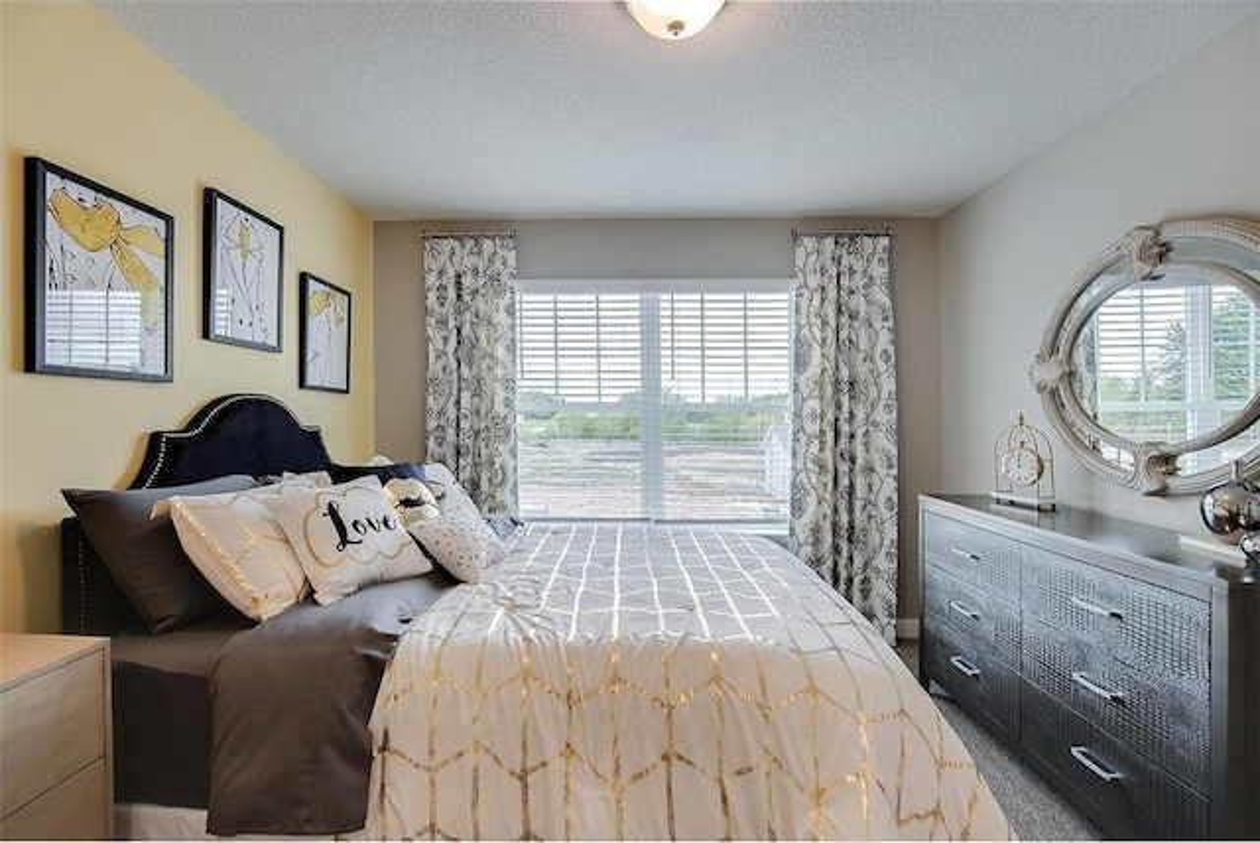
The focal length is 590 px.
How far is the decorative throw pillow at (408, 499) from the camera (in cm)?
229.9
